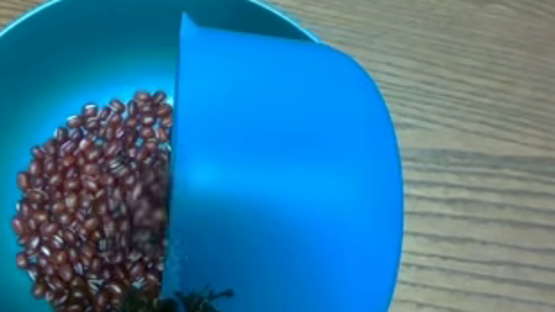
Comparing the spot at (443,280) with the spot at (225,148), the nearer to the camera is the spot at (225,148).
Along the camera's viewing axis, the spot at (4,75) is 21 cm out.
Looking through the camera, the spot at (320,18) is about 33 cm away.
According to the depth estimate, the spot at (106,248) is 23 cm from the camera.
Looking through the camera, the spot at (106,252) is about 23 cm away.
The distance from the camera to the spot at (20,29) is 19 cm.
